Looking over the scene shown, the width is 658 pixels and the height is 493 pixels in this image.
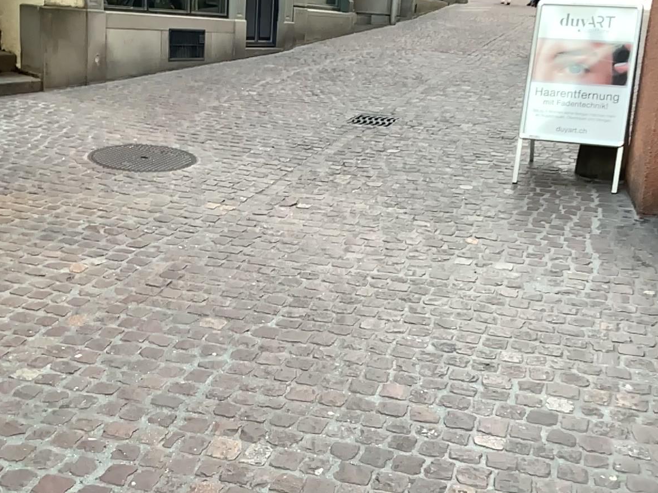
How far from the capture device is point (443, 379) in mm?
3123

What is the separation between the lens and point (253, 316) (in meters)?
3.59

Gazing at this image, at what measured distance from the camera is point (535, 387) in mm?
3088

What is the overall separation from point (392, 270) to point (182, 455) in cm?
173

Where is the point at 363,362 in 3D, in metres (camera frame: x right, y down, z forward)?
(0.12, 0.42, 3.22)

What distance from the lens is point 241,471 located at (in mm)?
2546

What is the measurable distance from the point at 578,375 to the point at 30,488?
1859 millimetres

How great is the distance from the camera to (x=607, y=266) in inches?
167

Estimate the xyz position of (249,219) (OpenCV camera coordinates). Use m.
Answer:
(-0.42, -0.14, 4.77)

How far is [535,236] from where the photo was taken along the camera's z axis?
4646 mm

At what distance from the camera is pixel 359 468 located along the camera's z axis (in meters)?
2.59

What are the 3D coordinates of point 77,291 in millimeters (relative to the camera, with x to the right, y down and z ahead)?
(-1065, 190, 3768)

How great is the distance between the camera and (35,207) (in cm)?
482

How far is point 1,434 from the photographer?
2.69 metres
